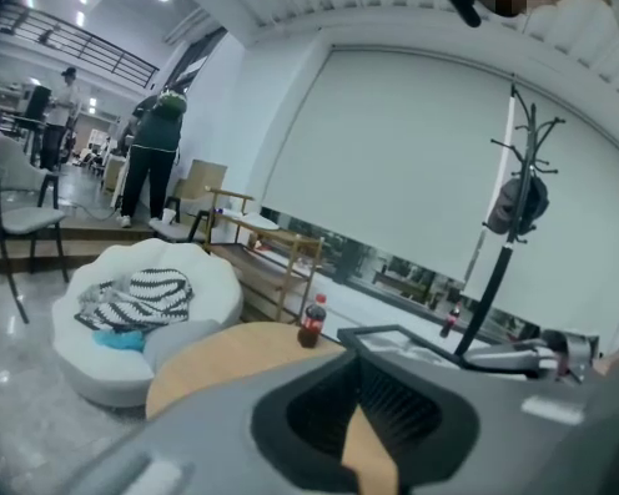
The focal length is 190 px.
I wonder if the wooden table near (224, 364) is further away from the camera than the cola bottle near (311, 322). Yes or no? no
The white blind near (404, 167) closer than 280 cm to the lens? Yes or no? yes
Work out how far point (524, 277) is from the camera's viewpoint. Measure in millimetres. 740 mm
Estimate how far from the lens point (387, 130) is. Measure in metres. 1.203 m
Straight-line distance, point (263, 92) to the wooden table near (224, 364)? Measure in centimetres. 205.5 cm
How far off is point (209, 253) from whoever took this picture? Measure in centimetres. 110.5 cm
